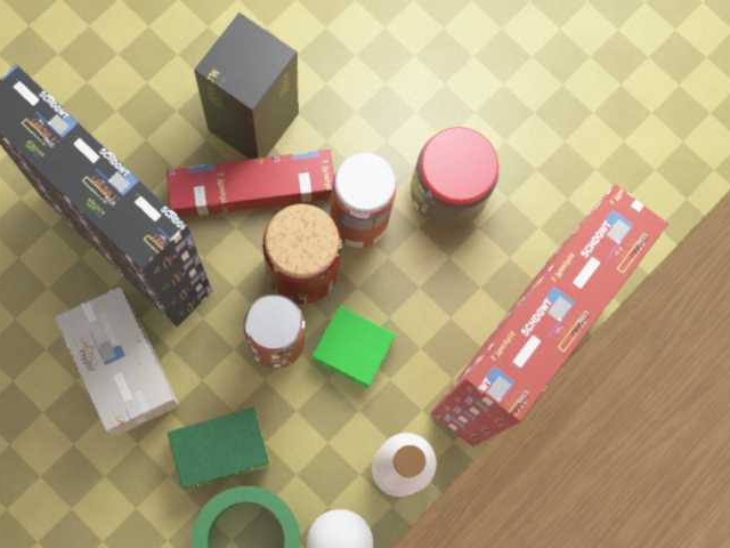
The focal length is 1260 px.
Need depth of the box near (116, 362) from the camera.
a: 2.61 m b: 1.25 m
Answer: b: 1.25 m
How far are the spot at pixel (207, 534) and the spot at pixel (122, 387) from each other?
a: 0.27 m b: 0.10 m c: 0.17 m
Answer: c: 0.17 m
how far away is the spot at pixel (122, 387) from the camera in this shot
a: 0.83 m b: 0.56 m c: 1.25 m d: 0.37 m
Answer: c: 1.25 m
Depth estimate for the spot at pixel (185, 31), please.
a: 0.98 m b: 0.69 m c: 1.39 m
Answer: c: 1.39 m
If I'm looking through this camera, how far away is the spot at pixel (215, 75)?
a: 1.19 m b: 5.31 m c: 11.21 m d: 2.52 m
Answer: a: 1.19 m
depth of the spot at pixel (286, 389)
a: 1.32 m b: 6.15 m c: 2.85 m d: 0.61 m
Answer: a: 1.32 m
